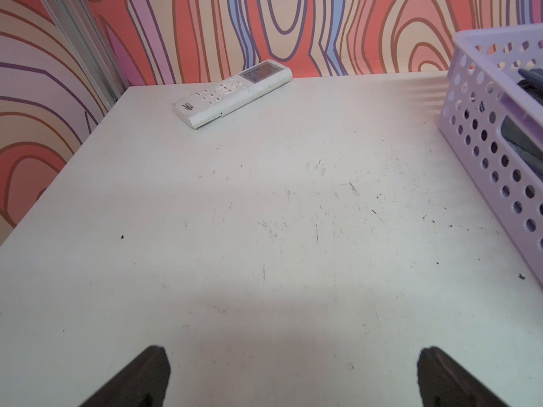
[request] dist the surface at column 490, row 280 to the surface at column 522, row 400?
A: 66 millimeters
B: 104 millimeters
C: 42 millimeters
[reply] A
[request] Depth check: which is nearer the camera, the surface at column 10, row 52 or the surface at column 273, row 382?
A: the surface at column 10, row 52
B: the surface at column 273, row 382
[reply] B
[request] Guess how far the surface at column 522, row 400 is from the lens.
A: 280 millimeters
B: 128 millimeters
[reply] B
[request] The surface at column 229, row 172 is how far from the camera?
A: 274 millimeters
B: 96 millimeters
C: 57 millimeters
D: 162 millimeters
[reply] A
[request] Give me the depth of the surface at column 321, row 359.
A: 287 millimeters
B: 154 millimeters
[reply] B
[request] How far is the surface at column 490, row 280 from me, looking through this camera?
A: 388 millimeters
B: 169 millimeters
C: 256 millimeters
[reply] B
